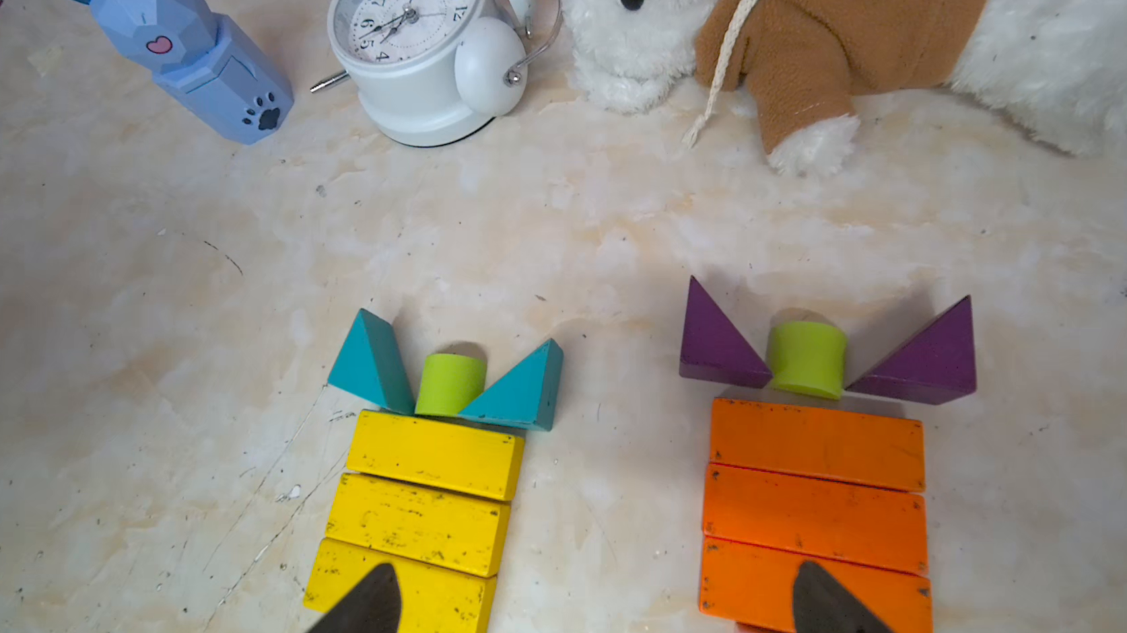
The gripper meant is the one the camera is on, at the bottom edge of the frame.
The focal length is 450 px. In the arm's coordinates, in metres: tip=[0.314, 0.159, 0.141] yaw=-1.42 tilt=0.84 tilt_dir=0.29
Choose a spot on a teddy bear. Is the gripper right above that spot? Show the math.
Teddy bear: pixel (847, 23)
Where the gripper would land: (631, 558)
Offset right in the picture ≈ 0.112 m
Offset up in the picture ≈ 0.223 m
Picture right, in the arm's axes = (cos(yaw), sin(yaw)) = (cos(-1.42), sin(-1.42)) = (0.150, -0.989)
Picture up, in the arm's axes = (-sin(yaw), cos(yaw)) = (0.989, 0.150)
Move = offset right × picture right + offset up × picture up = 0.112 × (0.150, -0.989) + 0.223 × (0.989, 0.150) = (0.237, -0.077) m
Target = tip + move = (0.314, 0.159) + (0.237, -0.077) = (0.551, 0.082) m
Distance to move = √(0.237² + (-0.077)²) = 0.249 m
Lined up (within 0.02 m)? 0.249 ≥ 0.02, so no
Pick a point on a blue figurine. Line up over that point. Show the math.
Blue figurine: pixel (198, 51)
Where the gripper would land: (631, 558)
Offset right in the picture ≈ -0.261 m
Offset up in the picture ≈ 0.268 m
Picture right, in the arm's axes = (cos(yaw), sin(yaw)) = (cos(-1.42), sin(-1.42)) = (0.150, -0.989)
Picture up, in the arm's axes = (-sin(yaw), cos(yaw)) = (0.989, 0.150)
Move = offset right × picture right + offset up × picture up = -0.261 × (0.150, -0.989) + 0.268 × (0.989, 0.150) = (0.226, 0.298) m
Target = tip + move = (0.314, 0.159) + (0.226, 0.298) = (0.540, 0.457) m
Distance to move = √(0.226² + 0.298²) = 0.374 m
Lined up already (within 0.02 m)? 0.374 ≥ 0.02, so no
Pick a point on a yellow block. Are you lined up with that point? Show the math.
Yellow block: pixel (421, 519)
Where the gripper would land: (631, 558)
Offset right in the picture ≈ -0.102 m
Offset up in the picture ≈ 0.015 m
Picture right, in the arm's axes = (cos(yaw), sin(yaw)) = (cos(-1.42), sin(-1.42)) = (0.150, -0.989)
Picture up, in the arm's axes = (-sin(yaw), cos(yaw)) = (0.989, 0.150)
Move = offset right × picture right + offset up × picture up = -0.102 × (0.150, -0.989) + 0.015 × (0.989, 0.150) = (0.000, 0.103) m
Target = tip + move = (0.314, 0.159) + (0.000, 0.103) = (0.314, 0.262) m
Distance to move = √(0.000² + 0.103²) = 0.103 m
Lined up (within 0.02 m)? 0.103 ≥ 0.02, so no
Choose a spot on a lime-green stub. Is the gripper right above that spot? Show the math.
Lime-green stub: pixel (450, 385)
Where the gripper would land: (631, 558)
Offset right in the picture ≈ -0.092 m
Offset up in the picture ≈ 0.078 m
Picture right, in the arm's axes = (cos(yaw), sin(yaw)) = (cos(-1.42), sin(-1.42)) = (0.150, -0.989)
Picture up, in the arm's axes = (-sin(yaw), cos(yaw)) = (0.989, 0.150)
Move = offset right × picture right + offset up × picture up = -0.092 × (0.150, -0.989) + 0.078 × (0.989, 0.150) = (0.063, 0.103) m
Target = tip + move = (0.314, 0.159) + (0.063, 0.103) = (0.377, 0.262) m
Distance to move = √(0.063² + 0.103²) = 0.121 m
Lined up (within 0.02 m)? 0.121 ≥ 0.02, so no
